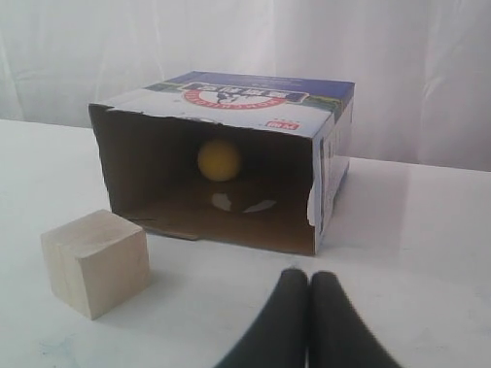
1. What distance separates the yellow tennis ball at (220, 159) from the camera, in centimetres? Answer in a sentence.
The estimated depth of the yellow tennis ball at (220, 159) from the camera is 65.5 centimetres.
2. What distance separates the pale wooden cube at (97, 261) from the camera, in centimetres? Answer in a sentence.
The estimated depth of the pale wooden cube at (97, 261) from the camera is 39.5 centimetres.
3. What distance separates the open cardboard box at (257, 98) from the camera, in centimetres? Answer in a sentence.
The estimated depth of the open cardboard box at (257, 98) from the camera is 55.9 centimetres.
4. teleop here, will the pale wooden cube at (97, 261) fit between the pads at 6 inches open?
yes
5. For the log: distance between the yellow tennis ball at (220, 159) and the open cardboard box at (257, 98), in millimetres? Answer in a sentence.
The open cardboard box at (257, 98) lies at a distance from the yellow tennis ball at (220, 159) of about 132 millimetres.
